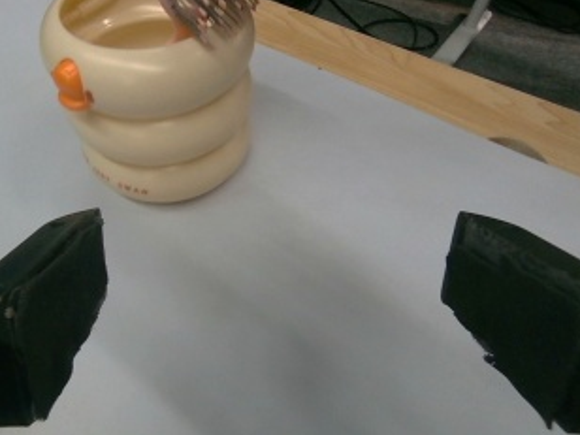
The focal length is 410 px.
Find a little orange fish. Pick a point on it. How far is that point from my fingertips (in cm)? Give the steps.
Where the fingertips would meet: at (265, 234), depth ≈ 11.2 cm
Little orange fish: at (70, 83), depth ≈ 17.1 cm
Forward = object depth - fingertip depth = 17.1 - 11.2 = 5.9 cm
Right of the fingertips ≈ -7.7 cm
Down from the fingertips ≈ -5.9 cm
Distance = √(forward² + right² + down²) = √(5.9² + (-7.7)² + (-5.9)²) = 11.4 cm
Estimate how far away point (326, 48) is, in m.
0.367
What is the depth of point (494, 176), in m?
0.254
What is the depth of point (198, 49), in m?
0.172
